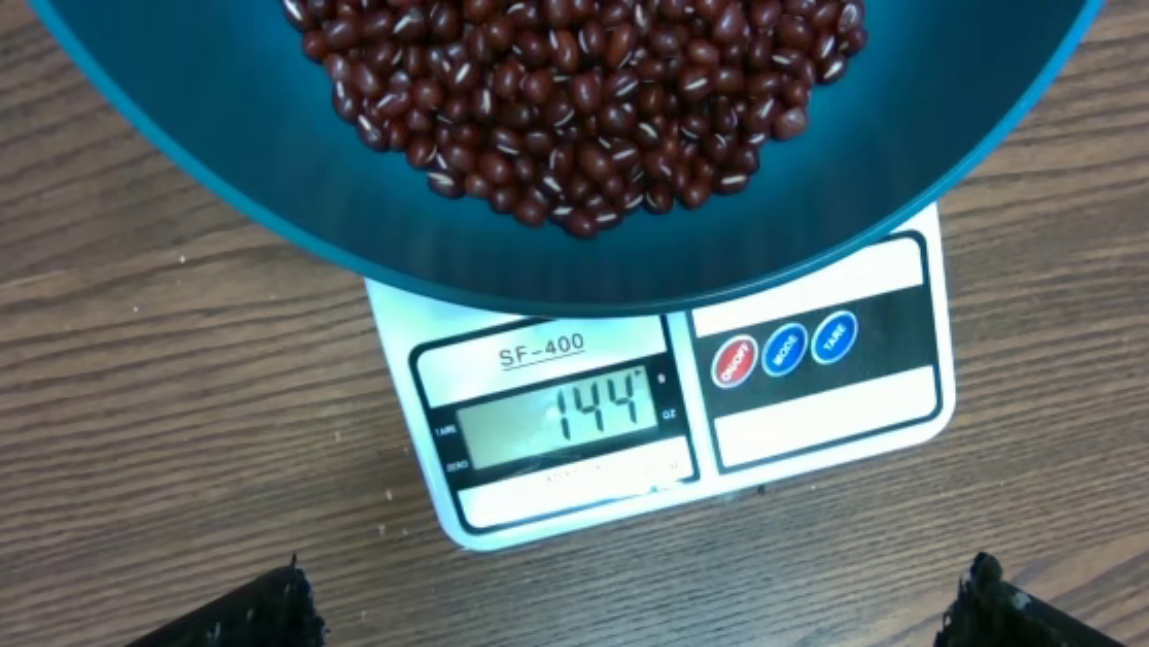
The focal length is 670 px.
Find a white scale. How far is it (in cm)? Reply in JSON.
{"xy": [592, 421], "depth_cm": 18.4}
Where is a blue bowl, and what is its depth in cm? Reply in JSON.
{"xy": [194, 62], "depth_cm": 10.8}
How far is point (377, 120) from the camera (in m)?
0.140
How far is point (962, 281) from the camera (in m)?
0.206
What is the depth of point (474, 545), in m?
0.190
